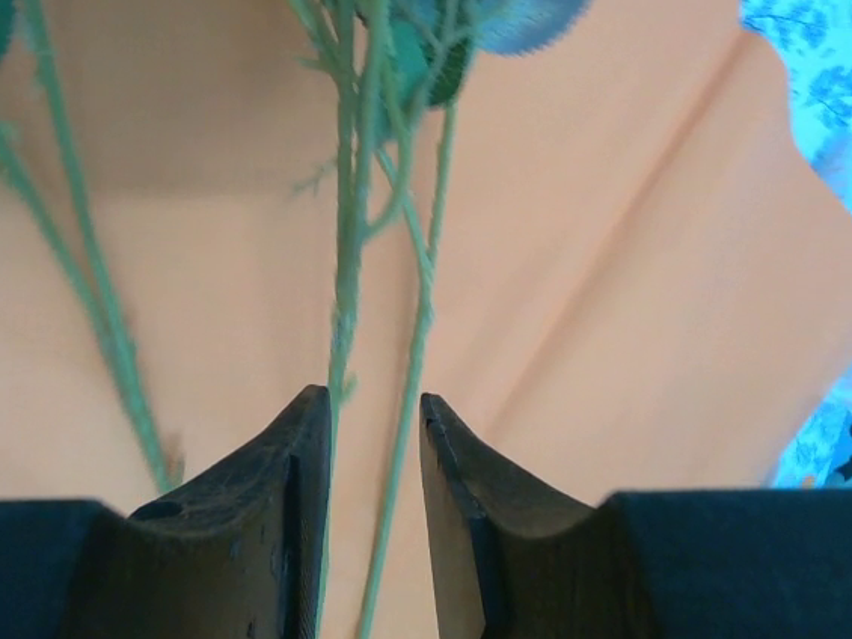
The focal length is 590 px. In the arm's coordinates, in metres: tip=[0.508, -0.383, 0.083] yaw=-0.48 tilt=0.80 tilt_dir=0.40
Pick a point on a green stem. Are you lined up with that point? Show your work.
Green stem: at (121, 348)
Where the gripper would land if it went straight down: (270, 338)
Offset right in the picture ≈ -0.048 m
Offset up in the picture ≈ 0.004 m
Picture right, in the arm's axes = (cos(yaw), sin(yaw)) = (cos(-0.48), sin(-0.48)) = (0.887, -0.462)
Picture up, in the arm's axes = (-sin(yaw), cos(yaw)) = (0.462, 0.887)
Move = offset right × picture right + offset up × picture up = -0.048 × (0.887, -0.462) + 0.004 × (0.462, 0.887) = (-0.041, 0.026) m
Target = tip + move = (0.508, -0.383) + (-0.041, 0.026) = (0.467, -0.357) m
Length of the move = √((-0.041)² + 0.026²) = 0.049 m
Lined up (within 0.02 m)? 0.049 ≥ 0.02, so no
